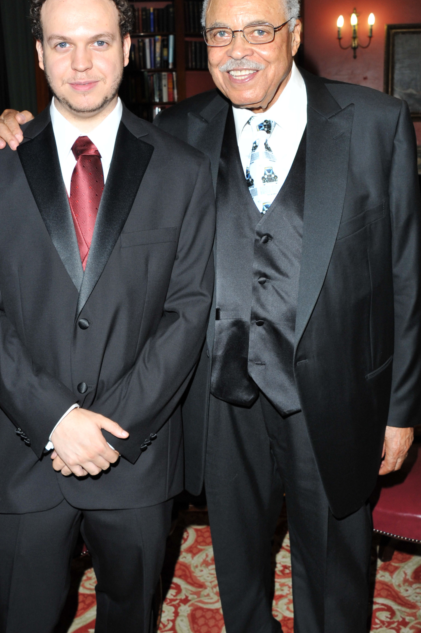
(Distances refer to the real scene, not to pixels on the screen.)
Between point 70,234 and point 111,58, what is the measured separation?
36 centimetres

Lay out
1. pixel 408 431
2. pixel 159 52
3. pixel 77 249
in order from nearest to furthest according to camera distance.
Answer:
pixel 77 249
pixel 408 431
pixel 159 52

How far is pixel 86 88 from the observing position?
1.42 meters

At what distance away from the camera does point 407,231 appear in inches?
61.6

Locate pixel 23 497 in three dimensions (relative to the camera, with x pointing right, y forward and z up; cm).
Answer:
(-40, 147, -39)

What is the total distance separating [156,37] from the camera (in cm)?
731

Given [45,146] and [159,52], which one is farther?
[159,52]

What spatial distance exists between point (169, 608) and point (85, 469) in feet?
3.84

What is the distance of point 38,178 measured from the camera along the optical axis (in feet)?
4.75

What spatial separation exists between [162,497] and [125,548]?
0.14 m

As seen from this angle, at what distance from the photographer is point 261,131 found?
1.59 m

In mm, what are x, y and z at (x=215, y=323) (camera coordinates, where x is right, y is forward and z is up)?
(11, 1570, -17)

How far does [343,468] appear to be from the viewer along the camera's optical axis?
1548 mm

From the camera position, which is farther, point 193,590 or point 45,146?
point 193,590

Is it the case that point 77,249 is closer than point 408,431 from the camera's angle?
Yes

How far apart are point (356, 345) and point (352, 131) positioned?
453mm

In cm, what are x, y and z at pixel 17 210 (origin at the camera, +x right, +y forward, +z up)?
(-39, 144, 21)

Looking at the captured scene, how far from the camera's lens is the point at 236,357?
5.15ft

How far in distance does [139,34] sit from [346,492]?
21.8ft

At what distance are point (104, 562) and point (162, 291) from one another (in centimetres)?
63

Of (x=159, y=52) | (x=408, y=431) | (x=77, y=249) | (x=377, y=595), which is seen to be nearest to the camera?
(x=77, y=249)

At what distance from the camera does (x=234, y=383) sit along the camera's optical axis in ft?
5.17

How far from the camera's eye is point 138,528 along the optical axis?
1.52 m
